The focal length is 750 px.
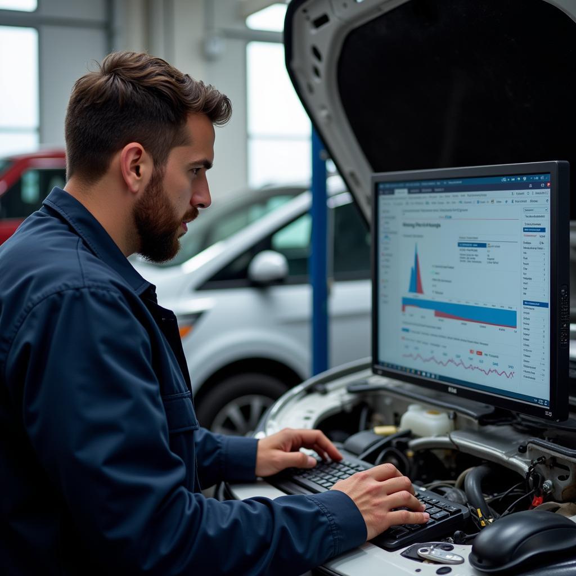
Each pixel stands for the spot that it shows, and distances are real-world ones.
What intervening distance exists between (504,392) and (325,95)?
1.08 metres

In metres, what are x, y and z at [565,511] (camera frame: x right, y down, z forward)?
(0.51, 0.41, 1.38)

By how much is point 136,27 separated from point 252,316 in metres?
8.00

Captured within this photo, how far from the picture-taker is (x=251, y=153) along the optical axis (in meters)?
11.1

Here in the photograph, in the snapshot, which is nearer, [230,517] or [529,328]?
[230,517]

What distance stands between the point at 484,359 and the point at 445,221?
1.07 feet

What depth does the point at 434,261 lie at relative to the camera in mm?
1767

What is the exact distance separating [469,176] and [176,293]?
2472mm

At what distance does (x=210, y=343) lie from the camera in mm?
3869

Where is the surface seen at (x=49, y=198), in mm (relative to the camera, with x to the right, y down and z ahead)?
(-444, -166, 1387)

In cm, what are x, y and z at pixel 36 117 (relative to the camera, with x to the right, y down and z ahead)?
(-365, -247, 1084)

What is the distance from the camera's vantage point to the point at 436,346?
1795mm

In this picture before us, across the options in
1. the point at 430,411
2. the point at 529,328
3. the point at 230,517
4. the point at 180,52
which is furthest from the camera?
the point at 180,52

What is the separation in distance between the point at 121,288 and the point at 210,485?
0.67 meters

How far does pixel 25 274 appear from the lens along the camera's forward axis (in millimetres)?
1219

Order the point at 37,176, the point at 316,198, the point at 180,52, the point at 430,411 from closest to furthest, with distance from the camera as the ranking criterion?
the point at 430,411 → the point at 316,198 → the point at 37,176 → the point at 180,52

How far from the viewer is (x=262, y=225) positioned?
415 centimetres

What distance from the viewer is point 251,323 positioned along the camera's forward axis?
398cm

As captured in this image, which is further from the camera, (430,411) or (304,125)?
(304,125)

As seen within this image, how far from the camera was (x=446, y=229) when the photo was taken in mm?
1723

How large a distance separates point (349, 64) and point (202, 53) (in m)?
8.85

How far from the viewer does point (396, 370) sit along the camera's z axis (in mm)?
1932

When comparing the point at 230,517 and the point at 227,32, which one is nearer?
the point at 230,517
